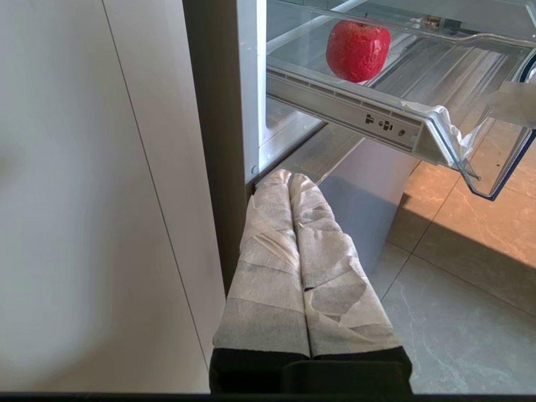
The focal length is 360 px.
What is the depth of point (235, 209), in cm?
44.2
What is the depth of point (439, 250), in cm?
130.8
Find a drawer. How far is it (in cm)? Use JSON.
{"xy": [507, 100], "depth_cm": 26.9}
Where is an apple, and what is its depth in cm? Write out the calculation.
Position in the image: (358, 49)
Edges: (327, 46), (387, 57)
Size in the image = √((387 - 327)² + (57 - 46)²) = 61 px
Real size ≈ 7.7 cm
Distance from the camera = focal length · real size / size in the image = 360 · 7.7 / 61 = 45.4 cm
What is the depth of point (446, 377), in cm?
101.4
